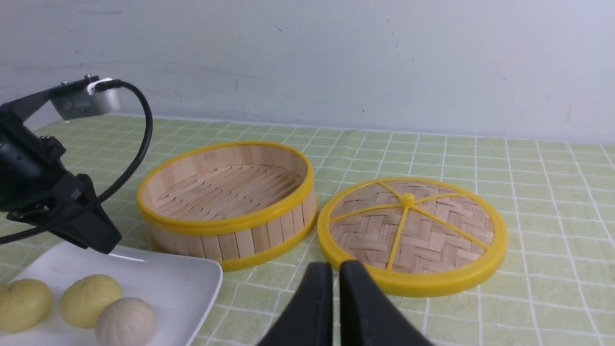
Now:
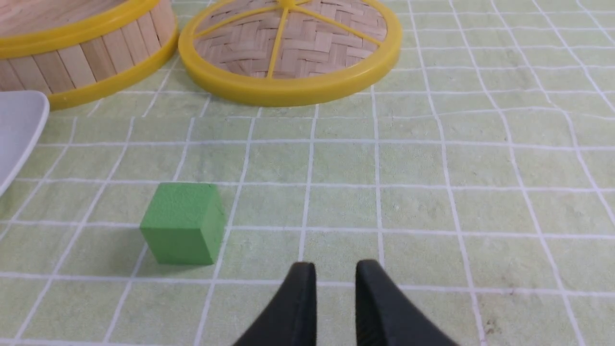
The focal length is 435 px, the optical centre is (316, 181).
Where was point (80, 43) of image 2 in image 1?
[251, 228]
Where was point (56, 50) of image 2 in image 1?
[234, 232]
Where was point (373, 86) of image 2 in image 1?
[479, 286]
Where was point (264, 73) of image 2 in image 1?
[385, 264]
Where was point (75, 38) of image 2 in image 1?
[249, 224]
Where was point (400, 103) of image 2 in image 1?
[504, 309]
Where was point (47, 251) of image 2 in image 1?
out of view
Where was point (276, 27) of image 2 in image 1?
[397, 223]
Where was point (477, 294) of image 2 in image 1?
out of view
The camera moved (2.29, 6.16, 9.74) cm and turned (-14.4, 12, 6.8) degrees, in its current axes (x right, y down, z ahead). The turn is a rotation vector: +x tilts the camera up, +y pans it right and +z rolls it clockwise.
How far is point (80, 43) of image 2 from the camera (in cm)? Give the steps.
In image 1: (251, 228)
Lens distortion: small
Without the rotation = (251, 228) rotated by (14.4, -12, -6.8) degrees = (153, 131)
Disparity in y = 131 - 43 = 88 px
Pixels from centre = 131 - 181 = -50 px
Depth = (focal length * move down - pixels from centre * move ahead) / disparity = (435 * 6.16 - (-50) * 9.74) / 88 = (2679.6 - (-487)) / 88 = 3166.6 / 88 = 36.0 cm
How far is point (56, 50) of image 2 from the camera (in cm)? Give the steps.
In image 1: (234, 232)
Lens distortion: small
Without the rotation = (234, 232) rotated by (14.4, -12, -6.8) degrees = (135, 137)
Disparity in y = 137 - 50 = 87 px
Pixels from centre = 137 - 181 = -44 px
Depth = (focal length * move down - pixels from centre * move ahead) / disparity = (435 * 6.16 - (-44) * 9.74) / 87 = (2679.6 - (-428.56)) / 87 = 3108.16 / 87 = 35.7 cm
